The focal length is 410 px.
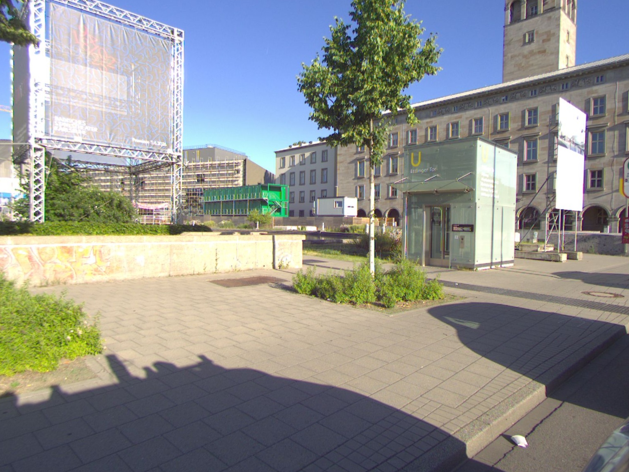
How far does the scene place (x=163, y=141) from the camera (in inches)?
621

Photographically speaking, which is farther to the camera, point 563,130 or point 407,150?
point 563,130

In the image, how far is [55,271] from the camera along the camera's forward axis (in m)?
7.73

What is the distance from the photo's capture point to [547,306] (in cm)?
752

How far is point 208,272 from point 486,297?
6.34m

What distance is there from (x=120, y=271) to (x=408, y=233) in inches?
402

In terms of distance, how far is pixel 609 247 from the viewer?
24.9m

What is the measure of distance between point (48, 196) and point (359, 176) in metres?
63.4

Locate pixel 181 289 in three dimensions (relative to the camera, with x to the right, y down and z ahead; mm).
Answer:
(-2544, 974, 7700)

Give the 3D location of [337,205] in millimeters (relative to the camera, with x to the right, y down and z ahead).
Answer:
(3489, -4564, 63935)

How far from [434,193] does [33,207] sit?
44.0ft

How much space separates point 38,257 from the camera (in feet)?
24.6

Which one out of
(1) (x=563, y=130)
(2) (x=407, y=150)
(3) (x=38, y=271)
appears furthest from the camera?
(1) (x=563, y=130)

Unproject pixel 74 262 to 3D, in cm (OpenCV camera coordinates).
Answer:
(-478, 50, 797)

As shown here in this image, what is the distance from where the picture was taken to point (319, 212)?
219 feet

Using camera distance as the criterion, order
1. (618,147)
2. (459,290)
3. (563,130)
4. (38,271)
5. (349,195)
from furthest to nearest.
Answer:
1. (349,195)
2. (618,147)
3. (563,130)
4. (459,290)
5. (38,271)

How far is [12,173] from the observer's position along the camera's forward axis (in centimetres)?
1633

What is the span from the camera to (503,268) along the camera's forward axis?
1382 centimetres

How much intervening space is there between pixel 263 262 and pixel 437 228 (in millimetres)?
7376

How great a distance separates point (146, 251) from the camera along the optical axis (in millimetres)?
8944

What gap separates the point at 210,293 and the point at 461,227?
9.39m

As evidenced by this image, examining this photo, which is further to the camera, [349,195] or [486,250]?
[349,195]

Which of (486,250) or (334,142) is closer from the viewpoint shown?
(334,142)
